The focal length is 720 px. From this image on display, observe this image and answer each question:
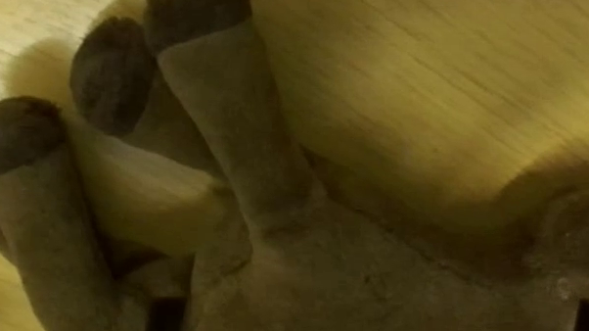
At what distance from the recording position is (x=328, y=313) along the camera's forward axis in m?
0.201

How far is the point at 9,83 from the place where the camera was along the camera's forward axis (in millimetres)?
222

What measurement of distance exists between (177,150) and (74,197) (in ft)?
0.107

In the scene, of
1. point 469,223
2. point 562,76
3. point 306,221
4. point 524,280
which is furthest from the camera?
point 469,223

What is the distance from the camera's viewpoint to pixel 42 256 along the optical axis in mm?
201

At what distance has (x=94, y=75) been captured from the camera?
0.197 meters

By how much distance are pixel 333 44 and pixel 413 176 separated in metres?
0.055

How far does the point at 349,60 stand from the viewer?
0.230m

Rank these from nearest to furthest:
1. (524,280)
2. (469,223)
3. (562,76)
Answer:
(524,280) < (562,76) < (469,223)

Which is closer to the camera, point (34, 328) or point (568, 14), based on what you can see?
point (568, 14)

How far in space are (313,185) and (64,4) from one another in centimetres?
9.2

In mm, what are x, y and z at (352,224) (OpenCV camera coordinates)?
(16, 17, 200)

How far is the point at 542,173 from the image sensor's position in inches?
9.97

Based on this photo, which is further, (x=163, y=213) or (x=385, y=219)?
(x=163, y=213)

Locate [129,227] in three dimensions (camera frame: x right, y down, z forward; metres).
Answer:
(-0.058, 0.022, 0.248)

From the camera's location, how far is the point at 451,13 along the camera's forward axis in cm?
22.6

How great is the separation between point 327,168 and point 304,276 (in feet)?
0.114

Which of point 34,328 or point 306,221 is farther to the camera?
point 34,328

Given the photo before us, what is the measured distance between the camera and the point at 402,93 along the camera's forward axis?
23.6cm

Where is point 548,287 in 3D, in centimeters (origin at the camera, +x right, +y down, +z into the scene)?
(7.5, 3.7, 21.7)

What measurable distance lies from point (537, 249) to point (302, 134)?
81 mm

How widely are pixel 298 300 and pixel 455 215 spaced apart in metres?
0.083

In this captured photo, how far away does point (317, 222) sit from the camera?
0.647 feet
